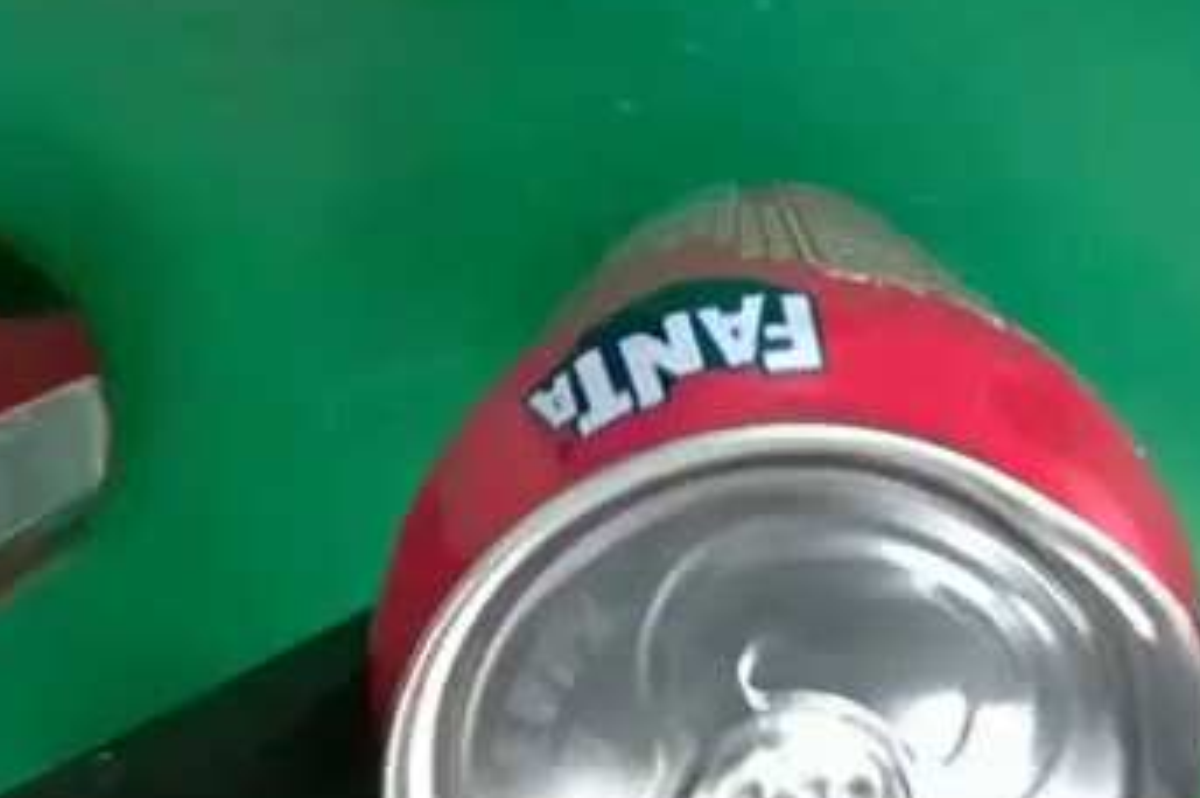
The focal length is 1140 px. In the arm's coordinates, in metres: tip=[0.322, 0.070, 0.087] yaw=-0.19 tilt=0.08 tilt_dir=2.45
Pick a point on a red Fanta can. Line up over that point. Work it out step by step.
Red Fanta can: pixel (795, 715)
Where the gripper would land: (846, 660)
Offset right in the picture ≈ -0.005 m
Offset up in the picture ≈ 0.011 m, after correcting for the viewing angle (in raw pixels, the point is below the landing spot)
Picture right, in the arm's axes = (cos(yaw), sin(yaw)) = (cos(-0.19), sin(-0.19)) = (0.982, -0.189)
Picture up, in the arm's axes = (-sin(yaw), cos(yaw)) = (0.189, 0.982)
Move = offset right · picture right + offset up · picture up = -0.005 · (0.982, -0.189) + 0.011 · (0.189, 0.982) = (-0.003, 0.012) m
Goal = tip + move = (0.322, 0.070) + (-0.003, 0.012) = (0.319, 0.082) m
Length of the move = √((-0.003)² + 0.012²) = 0.012 m
Lined up already (within 0.02 m)? 0.012 < 0.02, so yes
